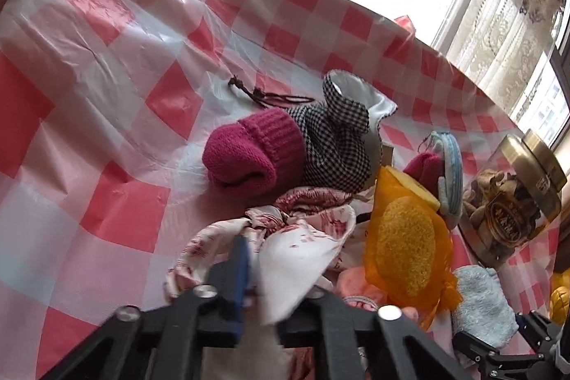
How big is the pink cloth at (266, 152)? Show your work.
Actual size ≈ 7.3 cm
Edges: (208, 174), (303, 139)
Apparent size = sqrt((303 - 208)^2 + (174 - 139)^2) = 101 px
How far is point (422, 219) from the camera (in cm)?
15.2
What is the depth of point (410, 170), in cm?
24.7
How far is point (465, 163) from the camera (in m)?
0.41
